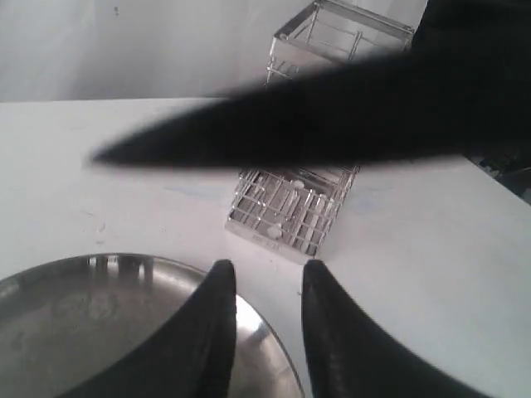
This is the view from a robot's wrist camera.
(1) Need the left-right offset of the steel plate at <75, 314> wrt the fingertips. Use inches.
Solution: Around 5.7 inches to the left.
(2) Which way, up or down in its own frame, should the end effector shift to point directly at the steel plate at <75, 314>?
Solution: Move down.
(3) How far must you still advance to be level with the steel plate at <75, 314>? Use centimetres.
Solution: 15.6 centimetres or so.
